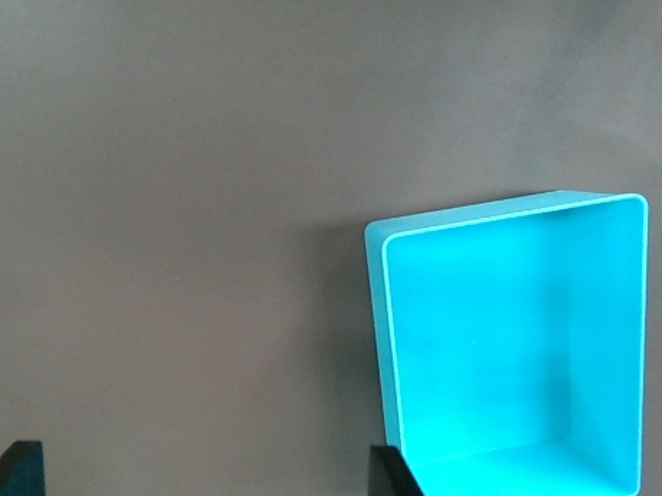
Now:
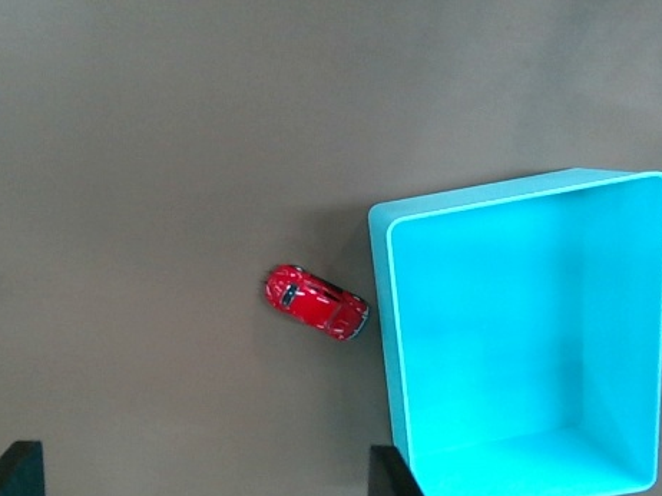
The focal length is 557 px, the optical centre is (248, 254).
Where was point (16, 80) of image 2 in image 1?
[36, 93]
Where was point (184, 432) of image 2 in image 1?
[184, 436]
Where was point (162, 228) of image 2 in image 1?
[170, 238]
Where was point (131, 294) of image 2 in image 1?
[137, 301]
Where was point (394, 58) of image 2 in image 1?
[396, 82]
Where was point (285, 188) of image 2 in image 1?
[290, 203]
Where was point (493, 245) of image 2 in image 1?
[486, 263]
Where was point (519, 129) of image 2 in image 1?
[512, 153]
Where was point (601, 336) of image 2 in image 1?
[587, 352]
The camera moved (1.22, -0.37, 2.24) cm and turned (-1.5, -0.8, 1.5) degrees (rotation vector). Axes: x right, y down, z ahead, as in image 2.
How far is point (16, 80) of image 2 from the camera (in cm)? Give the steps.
Same point in image 1: (36, 93)
Lens distortion: small
Corrected for the turn = (36, 93) rotated by (1.5, 0.8, -1.5) degrees = (39, 84)
Shift in x = 39 - 16 = 23 px
Pixels from centre = 39 - 248 = -209 px
Depth = (focal length * move right - pixels from centre * move ahead) / shift = (557 * 1.22 - (-209) * 2.24) / 23 = (679.54 - (-468.16)) / 23 = 1147.7 / 23 = 49.9 cm
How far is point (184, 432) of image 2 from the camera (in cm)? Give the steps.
Same point in image 1: (184, 436)
Lens distortion: small
Corrected for the turn = (184, 436) rotated by (1.5, 0.8, -1.5) degrees = (197, 421)
Shift in x = 197 - 184 = 13 px
Pixels from centre = 197 - 248 = -51 px
Depth = (focal length * move right - pixels from centre * move ahead) / shift = (557 * 1.22 - (-51) * 2.24) / 13 = (679.54 - (-114.24)) / 13 = 793.78 / 13 = 61.1 cm
